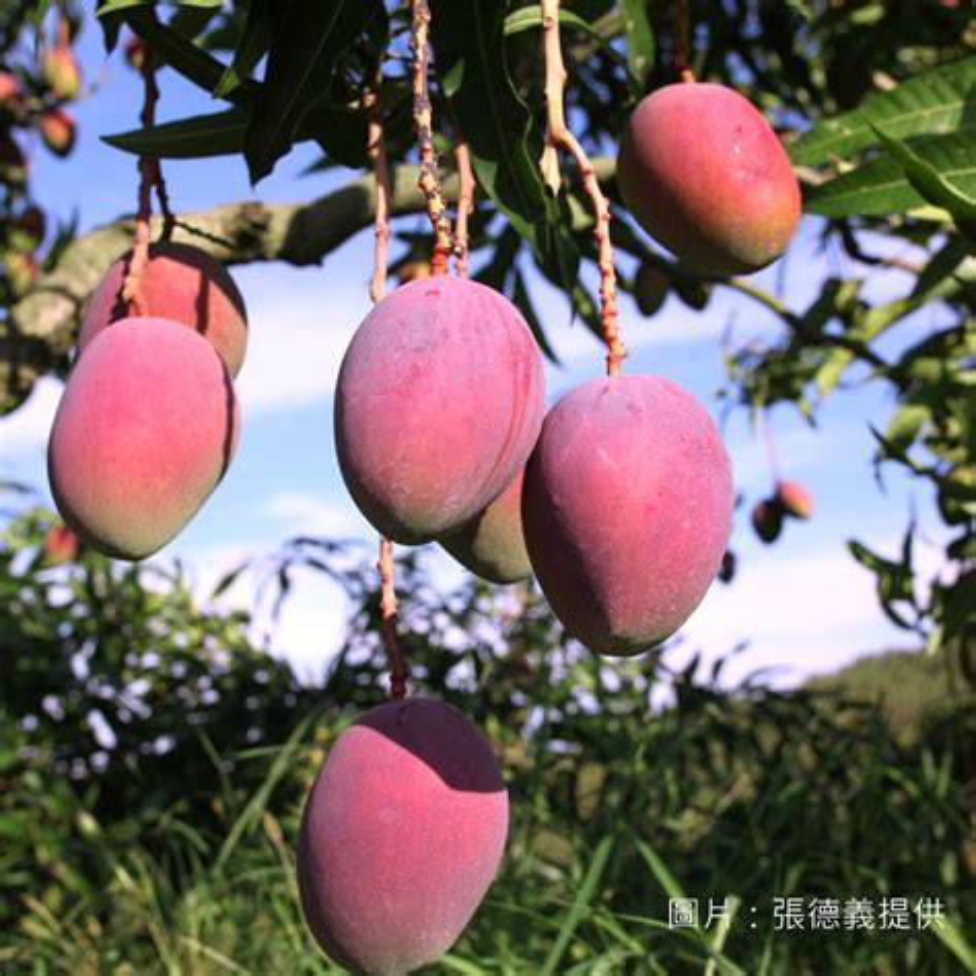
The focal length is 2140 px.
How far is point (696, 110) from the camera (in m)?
1.087
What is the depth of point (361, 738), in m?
0.956
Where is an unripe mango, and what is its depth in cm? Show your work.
Location: (626, 511)
Edges: (616, 653), (635, 377)
Size in pixels = √((635 − 616)² + (653 − 377)²) = 277 px
Actual size ≈ 11.4 cm
Distance from the camera = focal length × actual size ÷ size in pixels = 2140 × 11.4 ÷ 277 = 88.1 cm
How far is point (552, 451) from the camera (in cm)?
88.8
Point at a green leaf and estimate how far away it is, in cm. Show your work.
Location: (188, 136)
Edges: (103, 141), (246, 128)
Size in pixels = √((246 − 103)² + (141 − 128)²) = 144 px
Actual size ≈ 7.8 cm
Distance from the camera = focal length × actual size ÷ size in pixels = 2140 × 7.8 ÷ 144 = 115.9 cm
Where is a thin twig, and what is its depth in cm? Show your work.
Location: (375, 295)
Edges: (375, 89), (392, 694)
Size in pixels = √((392 − 375)² + (694 − 89)²) = 605 px
Actual size ≈ 26.4 cm
Distance from the camera = focal length × actual size ÷ size in pixels = 2140 × 26.4 ÷ 605 = 93.4 cm
